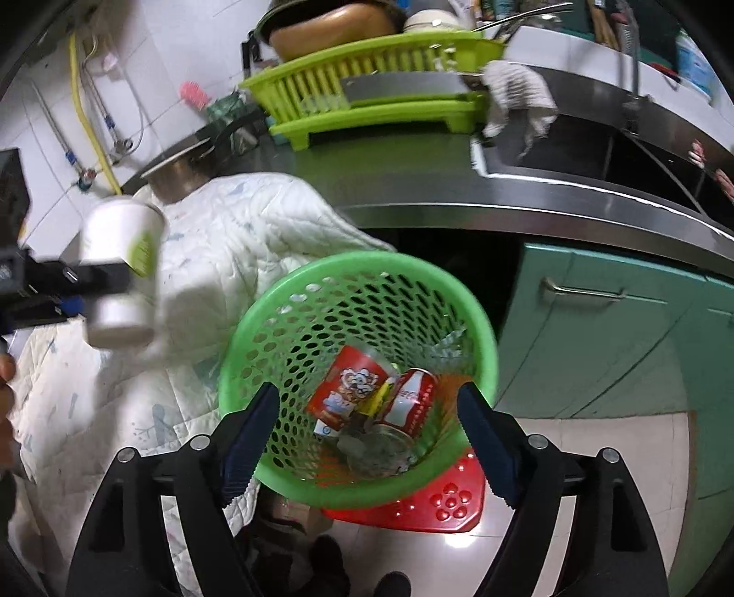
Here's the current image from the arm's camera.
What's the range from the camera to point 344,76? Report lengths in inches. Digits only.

12.7

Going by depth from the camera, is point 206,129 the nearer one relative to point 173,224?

No.

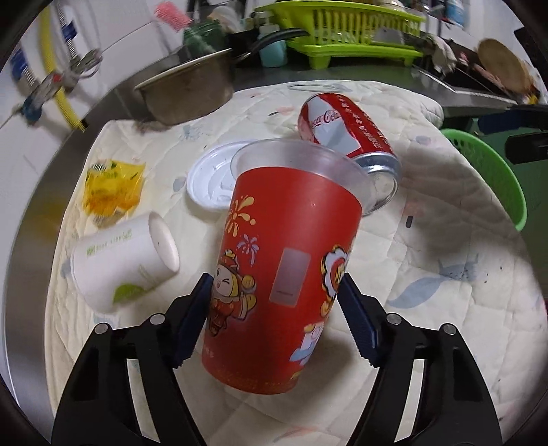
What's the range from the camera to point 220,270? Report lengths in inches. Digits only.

3.7

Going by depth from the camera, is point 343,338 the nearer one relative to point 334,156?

No.

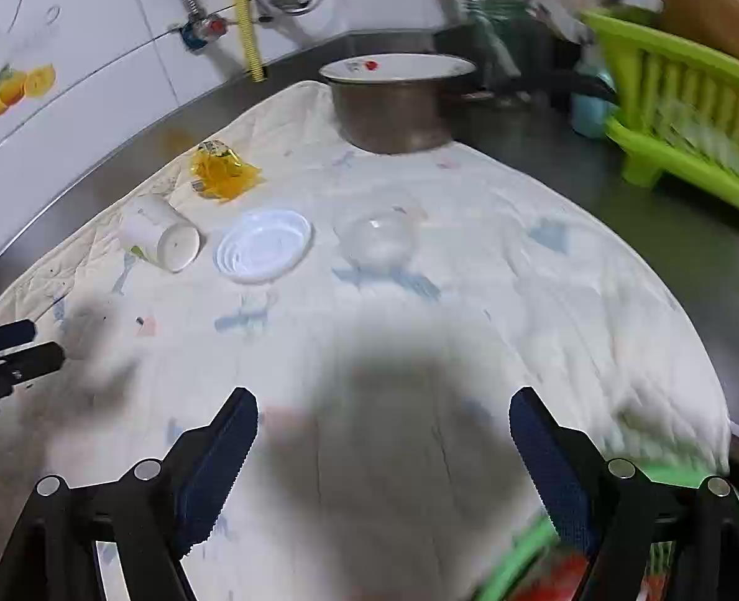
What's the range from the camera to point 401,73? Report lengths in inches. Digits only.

17.7

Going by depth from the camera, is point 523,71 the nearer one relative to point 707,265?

No.

